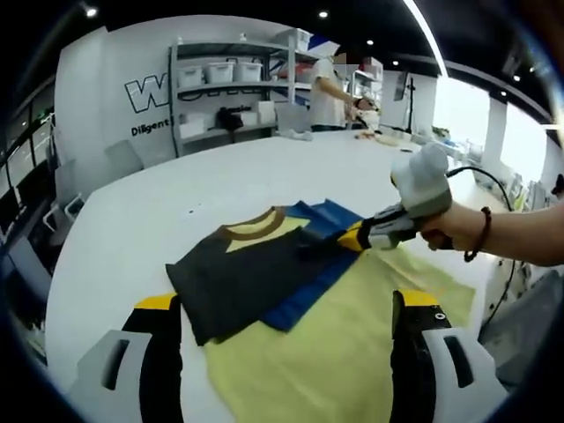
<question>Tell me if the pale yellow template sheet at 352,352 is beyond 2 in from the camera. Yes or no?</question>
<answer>Yes.</answer>
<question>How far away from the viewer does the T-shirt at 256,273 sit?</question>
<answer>9.9 in.</answer>
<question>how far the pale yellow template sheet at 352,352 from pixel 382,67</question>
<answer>256.7 in.</answer>
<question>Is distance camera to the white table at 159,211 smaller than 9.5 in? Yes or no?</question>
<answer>No.</answer>
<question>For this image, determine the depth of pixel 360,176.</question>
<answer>22.7 in.</answer>
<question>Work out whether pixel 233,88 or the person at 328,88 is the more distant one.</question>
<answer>Pixel 233,88.</answer>
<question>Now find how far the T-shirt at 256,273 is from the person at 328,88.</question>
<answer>57.4 in.</answer>
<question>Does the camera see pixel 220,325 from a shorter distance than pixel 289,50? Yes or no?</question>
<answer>Yes.</answer>
